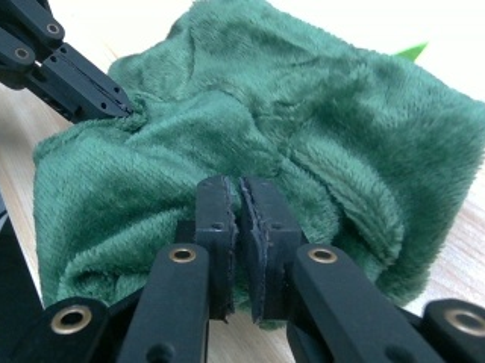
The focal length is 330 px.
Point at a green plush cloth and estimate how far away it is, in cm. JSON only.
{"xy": [308, 114], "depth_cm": 12.3}
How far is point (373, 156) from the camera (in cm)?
11.3
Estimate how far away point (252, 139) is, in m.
0.106
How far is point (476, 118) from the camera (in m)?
0.101
